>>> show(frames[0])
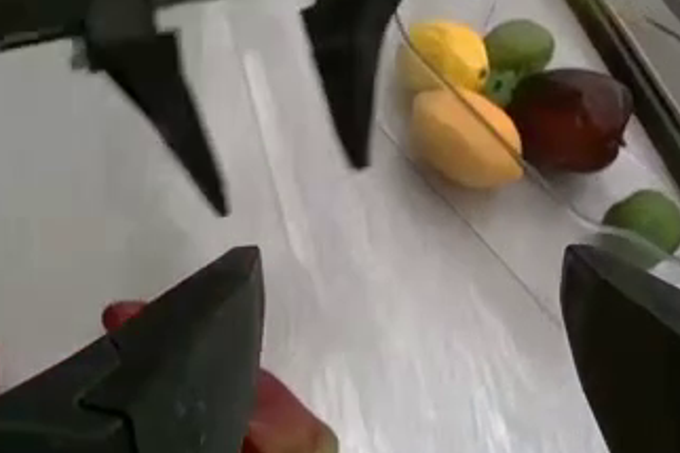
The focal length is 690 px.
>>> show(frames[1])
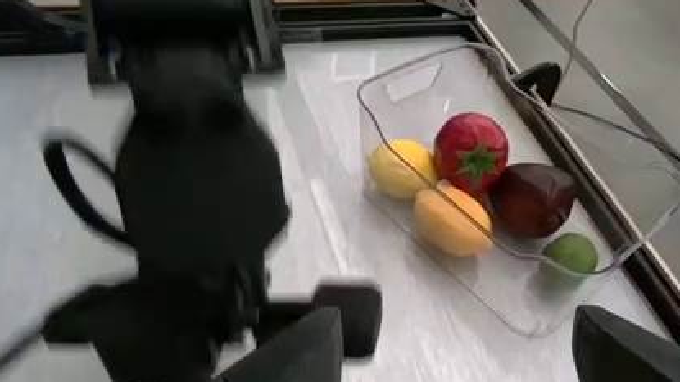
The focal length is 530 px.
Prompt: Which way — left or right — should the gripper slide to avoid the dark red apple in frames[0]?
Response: Left.

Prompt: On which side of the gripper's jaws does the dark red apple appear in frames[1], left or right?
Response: Right.

